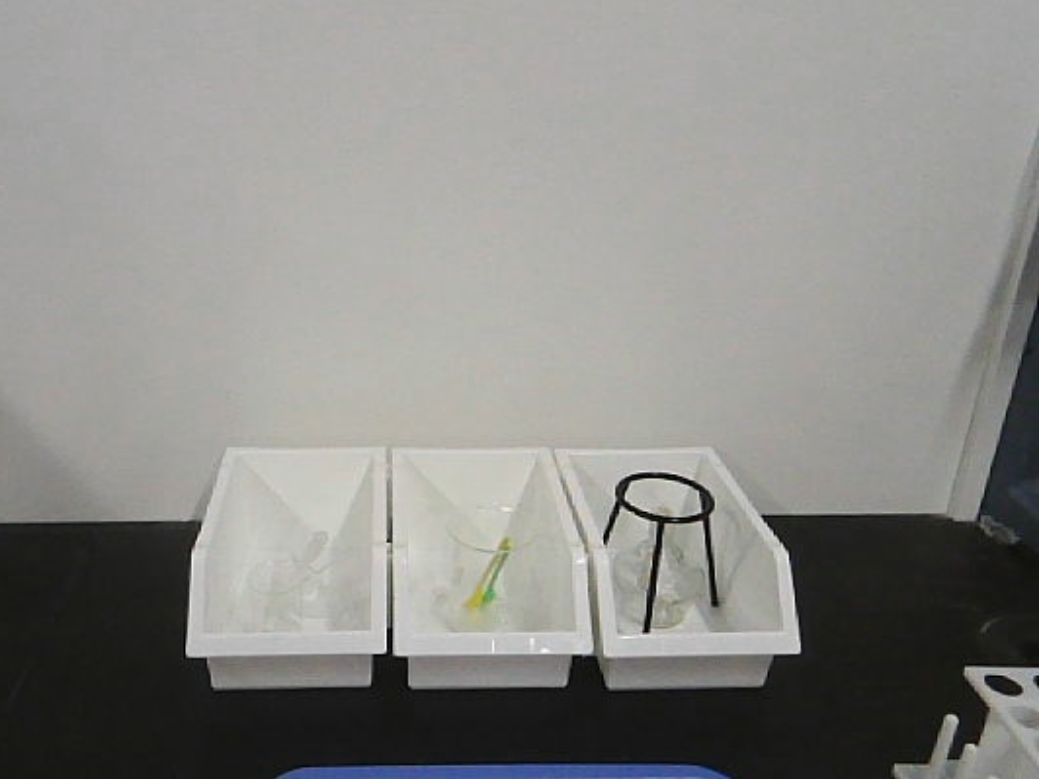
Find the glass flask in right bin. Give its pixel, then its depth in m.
(682, 608), 0.869 m
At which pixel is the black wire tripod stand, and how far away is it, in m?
(622, 506), 0.927 m
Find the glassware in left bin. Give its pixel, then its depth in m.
(297, 594), 0.880 m
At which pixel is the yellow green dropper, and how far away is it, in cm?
(483, 596), 86.0 cm
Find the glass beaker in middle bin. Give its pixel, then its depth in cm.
(485, 553), 94.3 cm
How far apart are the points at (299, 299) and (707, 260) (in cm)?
39.3
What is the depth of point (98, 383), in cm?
95.6
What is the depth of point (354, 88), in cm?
84.8
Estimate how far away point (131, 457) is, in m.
0.986
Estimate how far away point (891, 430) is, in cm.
100.0
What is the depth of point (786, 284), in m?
0.937
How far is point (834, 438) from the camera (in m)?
1.007
